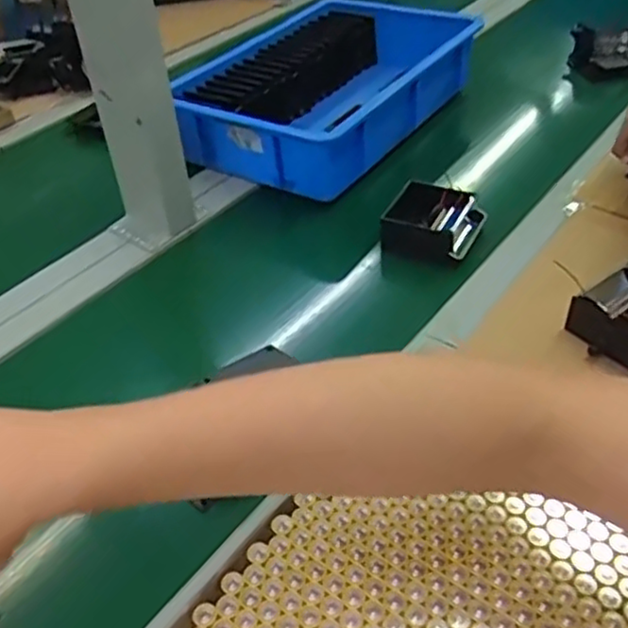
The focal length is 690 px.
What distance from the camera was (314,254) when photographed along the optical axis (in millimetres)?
880

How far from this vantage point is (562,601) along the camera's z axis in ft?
1.317

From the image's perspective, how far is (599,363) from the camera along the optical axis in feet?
1.982

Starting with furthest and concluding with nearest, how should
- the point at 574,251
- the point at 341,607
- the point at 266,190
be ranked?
1. the point at 266,190
2. the point at 574,251
3. the point at 341,607

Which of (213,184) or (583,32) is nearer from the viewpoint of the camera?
(213,184)

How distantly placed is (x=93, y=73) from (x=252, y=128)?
0.186 metres

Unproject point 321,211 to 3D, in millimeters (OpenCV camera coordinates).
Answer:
(9, -128, 866)

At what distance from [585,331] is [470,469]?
0.307 meters

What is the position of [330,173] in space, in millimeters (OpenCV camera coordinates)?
(19, -160, 792)

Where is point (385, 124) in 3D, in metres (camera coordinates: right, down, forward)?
(0.086, -0.227, 0.833)

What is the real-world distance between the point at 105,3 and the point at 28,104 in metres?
0.495

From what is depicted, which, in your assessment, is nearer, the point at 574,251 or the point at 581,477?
the point at 581,477

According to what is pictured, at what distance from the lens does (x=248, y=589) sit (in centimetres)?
41.5

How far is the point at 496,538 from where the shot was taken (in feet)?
1.419

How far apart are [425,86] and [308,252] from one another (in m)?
0.262

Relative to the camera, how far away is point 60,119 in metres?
0.979

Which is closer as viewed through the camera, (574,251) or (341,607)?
(341,607)

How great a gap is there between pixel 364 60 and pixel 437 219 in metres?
0.424

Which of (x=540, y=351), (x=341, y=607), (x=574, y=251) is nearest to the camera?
(x=341, y=607)

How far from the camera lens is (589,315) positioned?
602mm

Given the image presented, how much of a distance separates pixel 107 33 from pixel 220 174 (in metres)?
0.263

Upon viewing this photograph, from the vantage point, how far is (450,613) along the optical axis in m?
0.400

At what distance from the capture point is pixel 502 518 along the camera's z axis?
0.442m
